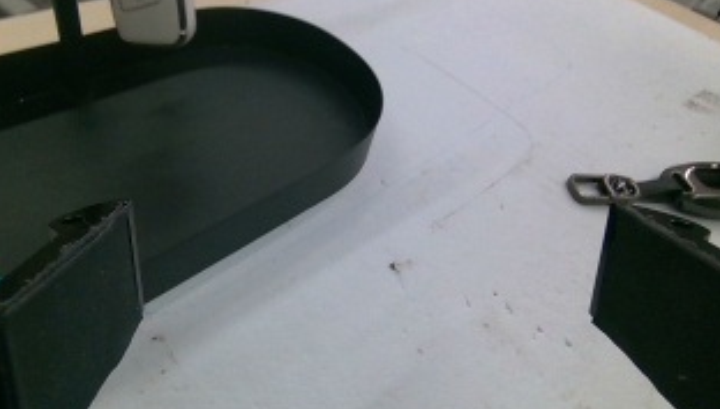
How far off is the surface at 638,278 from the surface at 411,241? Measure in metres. Estimated: 0.177 metres.
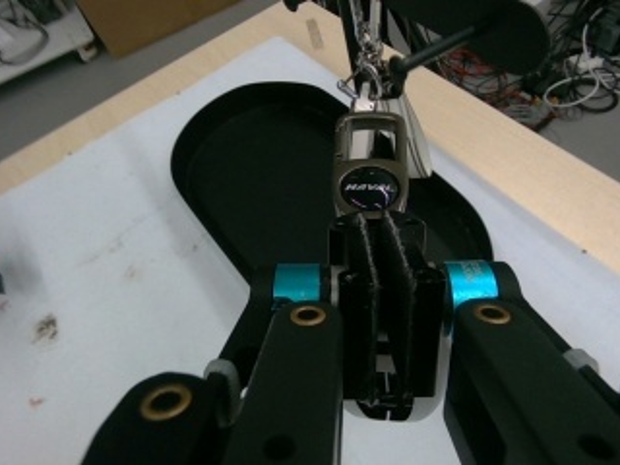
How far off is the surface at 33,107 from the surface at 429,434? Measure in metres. Estimated: 1.842 metres.
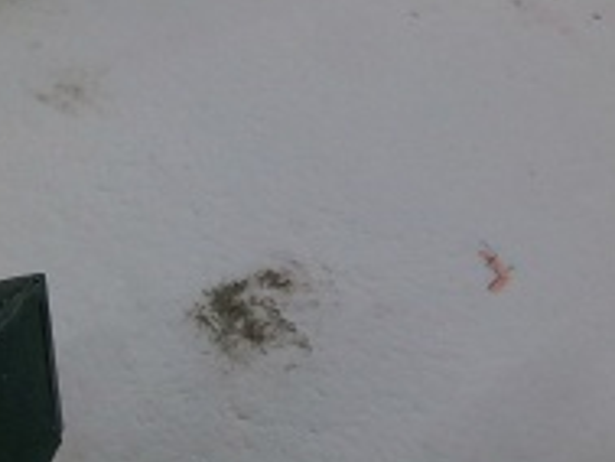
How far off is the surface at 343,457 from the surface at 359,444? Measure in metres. Estimated: 0.004 metres.
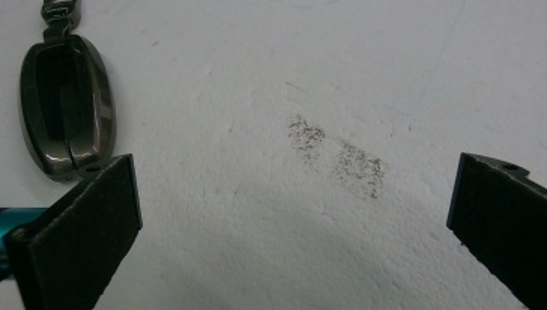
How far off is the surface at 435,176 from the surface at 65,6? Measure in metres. Estimated: 0.228 metres.
